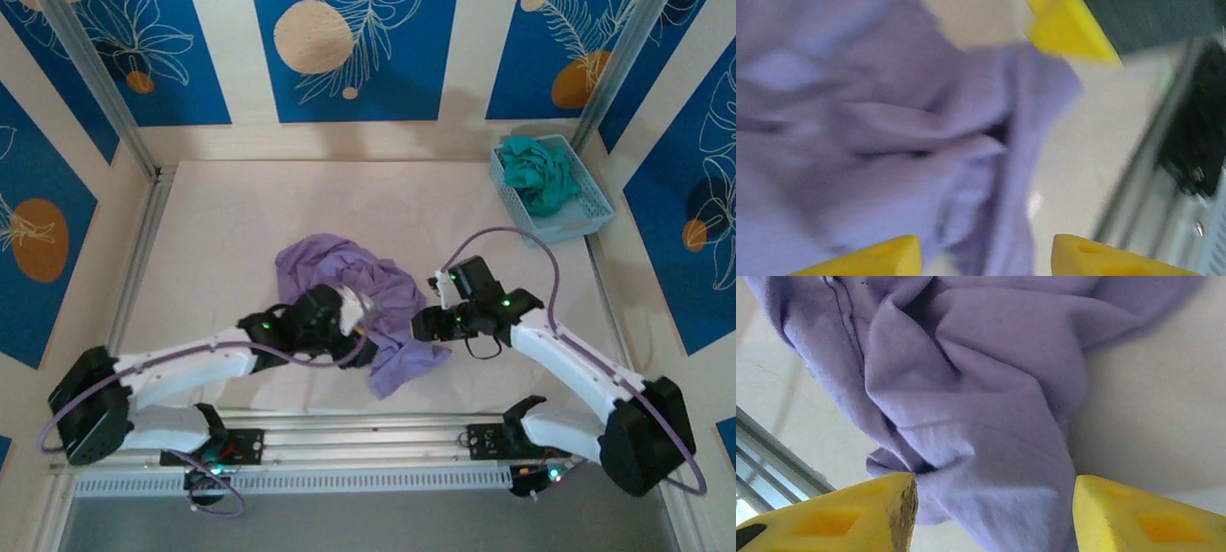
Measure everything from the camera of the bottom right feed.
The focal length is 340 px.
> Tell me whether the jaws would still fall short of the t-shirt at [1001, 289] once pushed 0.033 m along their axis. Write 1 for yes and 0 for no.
1
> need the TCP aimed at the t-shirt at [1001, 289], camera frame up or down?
up
